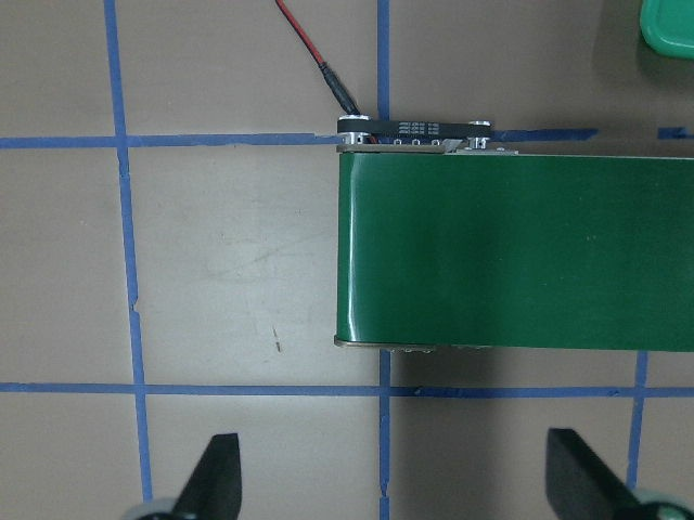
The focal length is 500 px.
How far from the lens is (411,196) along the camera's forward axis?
0.383 metres

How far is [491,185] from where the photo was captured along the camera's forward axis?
37.9 cm

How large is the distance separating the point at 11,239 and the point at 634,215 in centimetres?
54.5

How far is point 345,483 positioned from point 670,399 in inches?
12.68

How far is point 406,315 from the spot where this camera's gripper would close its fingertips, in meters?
0.238

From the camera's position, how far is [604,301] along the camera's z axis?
389mm

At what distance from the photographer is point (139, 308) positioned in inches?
18.96

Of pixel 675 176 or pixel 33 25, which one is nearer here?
pixel 675 176

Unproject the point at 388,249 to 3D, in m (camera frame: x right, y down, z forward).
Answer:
(0.030, -0.010, 0.390)

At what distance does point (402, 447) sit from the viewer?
49.3 cm

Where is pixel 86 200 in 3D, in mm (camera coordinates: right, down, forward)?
(-245, -57, 467)

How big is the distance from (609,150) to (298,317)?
317 mm

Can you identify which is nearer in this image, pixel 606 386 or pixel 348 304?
pixel 348 304

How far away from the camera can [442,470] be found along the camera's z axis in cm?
49.5

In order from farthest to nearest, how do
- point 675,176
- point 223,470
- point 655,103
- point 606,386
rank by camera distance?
point 606,386 → point 655,103 → point 675,176 → point 223,470

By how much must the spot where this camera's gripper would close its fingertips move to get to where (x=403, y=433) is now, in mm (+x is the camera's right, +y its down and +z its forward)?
(40, 110, 331)

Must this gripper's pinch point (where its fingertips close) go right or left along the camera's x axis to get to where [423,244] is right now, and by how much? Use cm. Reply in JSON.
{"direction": "right", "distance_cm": 4.4}

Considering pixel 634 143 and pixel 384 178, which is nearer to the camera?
pixel 384 178

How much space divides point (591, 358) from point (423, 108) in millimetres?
278

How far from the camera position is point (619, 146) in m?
0.439

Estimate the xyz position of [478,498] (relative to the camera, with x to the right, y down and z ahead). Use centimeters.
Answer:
(12.8, 23.5, 49.9)

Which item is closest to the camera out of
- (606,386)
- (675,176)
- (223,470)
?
(223,470)

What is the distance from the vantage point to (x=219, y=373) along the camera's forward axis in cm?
48.9

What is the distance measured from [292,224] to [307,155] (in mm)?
64

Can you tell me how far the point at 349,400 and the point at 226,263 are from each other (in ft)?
0.580

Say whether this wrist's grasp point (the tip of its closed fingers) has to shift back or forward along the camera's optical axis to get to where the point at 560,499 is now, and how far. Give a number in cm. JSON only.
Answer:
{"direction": "back", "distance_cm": 2.5}

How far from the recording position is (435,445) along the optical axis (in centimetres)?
49.1
